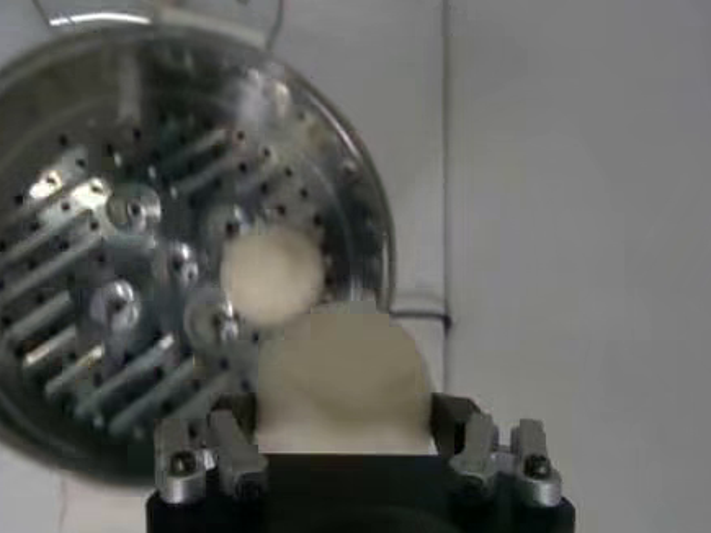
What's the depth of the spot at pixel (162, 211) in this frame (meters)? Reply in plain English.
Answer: Measured from the camera, the spot at pixel (162, 211) is 0.396 meters away.
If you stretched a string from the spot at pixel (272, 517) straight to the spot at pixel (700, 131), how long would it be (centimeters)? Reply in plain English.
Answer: In the real scene, the spot at pixel (272, 517) and the spot at pixel (700, 131) are separated by 39.5 centimeters, point to point.
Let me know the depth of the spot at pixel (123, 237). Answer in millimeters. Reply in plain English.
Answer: Seen from the camera, the spot at pixel (123, 237) lies at a depth of 383 millimeters.
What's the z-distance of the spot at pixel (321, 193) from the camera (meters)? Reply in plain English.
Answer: In this image, the depth of the spot at pixel (321, 193) is roughly 0.440 meters.
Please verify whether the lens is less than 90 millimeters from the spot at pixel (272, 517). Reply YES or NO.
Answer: NO.
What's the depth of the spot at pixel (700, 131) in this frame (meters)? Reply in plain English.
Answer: The z-distance from the camera to the spot at pixel (700, 131) is 0.387 meters.
